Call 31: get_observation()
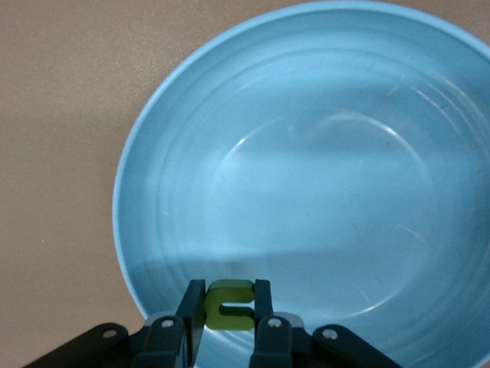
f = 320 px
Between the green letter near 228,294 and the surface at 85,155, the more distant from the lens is the surface at 85,155.
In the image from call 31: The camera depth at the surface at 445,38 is 12.1 centimeters.
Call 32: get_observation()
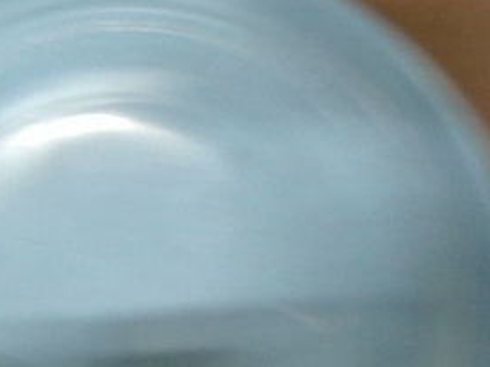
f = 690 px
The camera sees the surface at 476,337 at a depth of 17.7 centimeters.
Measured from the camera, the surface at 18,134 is 17.9 centimeters away.
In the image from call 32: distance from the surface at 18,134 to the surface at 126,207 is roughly 3.5 centimeters
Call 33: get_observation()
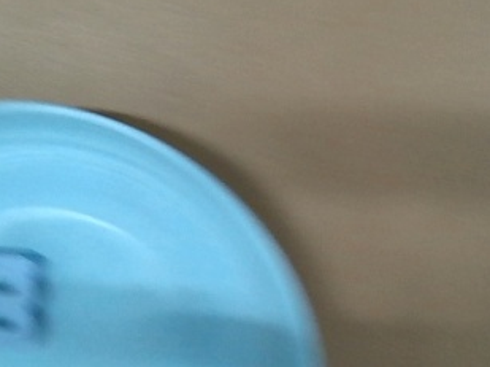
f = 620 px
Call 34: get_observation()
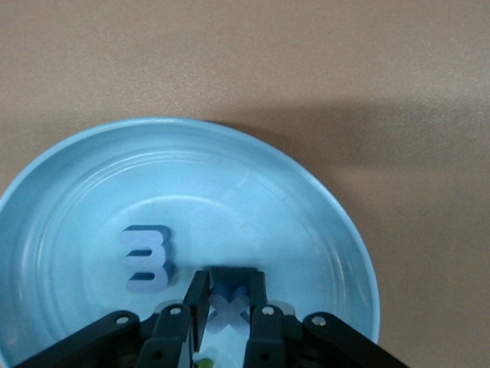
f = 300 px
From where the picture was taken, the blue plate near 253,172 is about 14.5 centimeters away.
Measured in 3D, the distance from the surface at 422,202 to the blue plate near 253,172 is 8.9 centimeters.
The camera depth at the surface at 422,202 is 15.2 centimeters.
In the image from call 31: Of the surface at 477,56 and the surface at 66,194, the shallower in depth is the surface at 477,56.
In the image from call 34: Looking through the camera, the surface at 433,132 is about 14.4 centimeters away.
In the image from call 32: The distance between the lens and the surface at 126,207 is 18.4 centimeters.
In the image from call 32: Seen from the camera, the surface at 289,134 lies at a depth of 17.9 centimeters.
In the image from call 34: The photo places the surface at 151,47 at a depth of 14.3 centimeters.
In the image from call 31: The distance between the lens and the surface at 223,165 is 16.4 centimeters.
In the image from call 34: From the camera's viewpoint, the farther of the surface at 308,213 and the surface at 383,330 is the surface at 383,330.
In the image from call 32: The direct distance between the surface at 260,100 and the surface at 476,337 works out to 8.0 centimeters.
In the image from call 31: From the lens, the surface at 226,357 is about 18.1 centimeters away.
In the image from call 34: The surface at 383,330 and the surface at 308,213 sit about 8.9 centimeters from each other.
